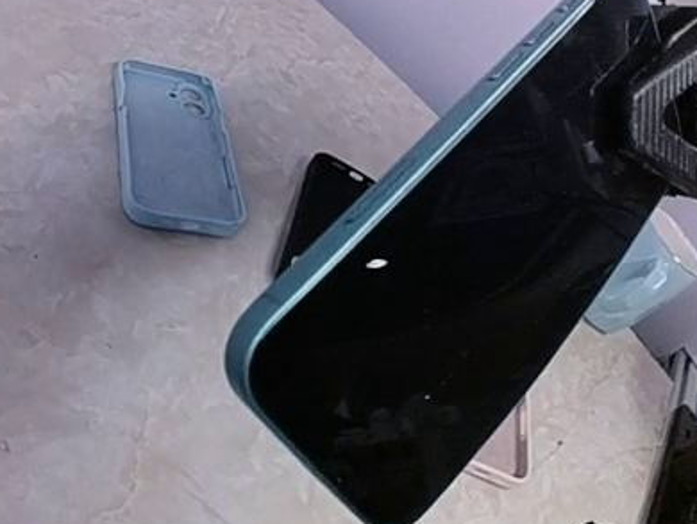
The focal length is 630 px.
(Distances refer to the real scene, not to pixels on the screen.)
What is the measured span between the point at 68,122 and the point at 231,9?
0.27 m

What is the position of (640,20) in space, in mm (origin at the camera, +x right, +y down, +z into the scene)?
(79, -64, 148)

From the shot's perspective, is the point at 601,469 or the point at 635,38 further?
the point at 601,469

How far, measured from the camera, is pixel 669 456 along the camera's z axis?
50.1 cm

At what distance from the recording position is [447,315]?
4.93 inches

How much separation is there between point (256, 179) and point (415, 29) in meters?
0.41

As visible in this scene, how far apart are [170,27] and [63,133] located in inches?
7.32

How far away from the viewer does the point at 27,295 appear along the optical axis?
10.73 inches

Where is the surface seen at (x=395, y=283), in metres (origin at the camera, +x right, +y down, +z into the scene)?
(0.009, 0.004, 0.116)

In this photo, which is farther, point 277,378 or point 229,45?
point 229,45

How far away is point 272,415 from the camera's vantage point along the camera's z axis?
10.7 centimetres

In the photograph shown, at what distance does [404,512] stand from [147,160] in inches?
11.83

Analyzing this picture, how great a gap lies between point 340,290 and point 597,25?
92 mm

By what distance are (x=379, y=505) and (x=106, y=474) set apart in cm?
16.4

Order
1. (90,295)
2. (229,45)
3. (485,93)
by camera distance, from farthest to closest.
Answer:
(229,45) → (90,295) → (485,93)

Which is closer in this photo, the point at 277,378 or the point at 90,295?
the point at 277,378

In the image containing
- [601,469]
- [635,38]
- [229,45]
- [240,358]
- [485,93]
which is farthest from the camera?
[229,45]

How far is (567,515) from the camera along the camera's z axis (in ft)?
1.27

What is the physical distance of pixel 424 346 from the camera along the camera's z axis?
0.405ft

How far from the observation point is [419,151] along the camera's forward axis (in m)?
0.12

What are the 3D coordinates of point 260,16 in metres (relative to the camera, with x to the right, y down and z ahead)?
(-0.085, -0.242, 0.588)

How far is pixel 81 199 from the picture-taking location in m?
0.33

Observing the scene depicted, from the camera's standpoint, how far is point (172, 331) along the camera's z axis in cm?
31.0
